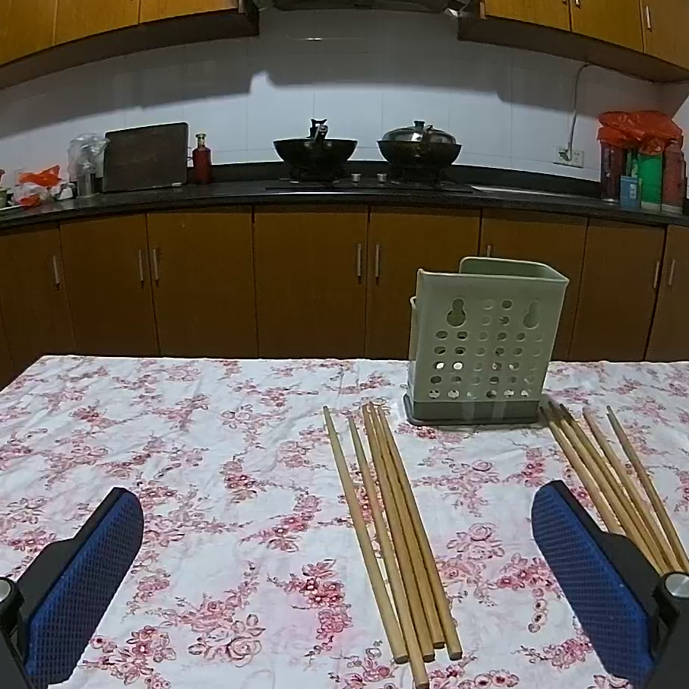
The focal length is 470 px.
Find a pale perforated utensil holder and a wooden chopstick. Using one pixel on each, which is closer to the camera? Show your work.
Pale perforated utensil holder: at (485, 322), depth ~ 38.7 cm
Wooden chopstick: at (392, 627), depth ~ 22.5 cm
Depths: 22.5 < 38.7
Closer to the camera: wooden chopstick
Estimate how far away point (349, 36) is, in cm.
172.6
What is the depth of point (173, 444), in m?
0.387
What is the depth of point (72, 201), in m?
1.729
